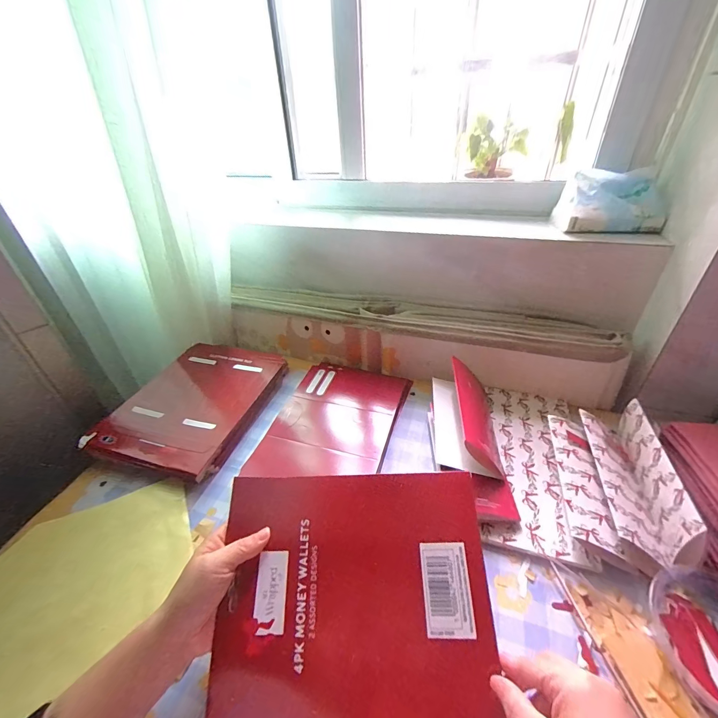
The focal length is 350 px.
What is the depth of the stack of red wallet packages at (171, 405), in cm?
57.7
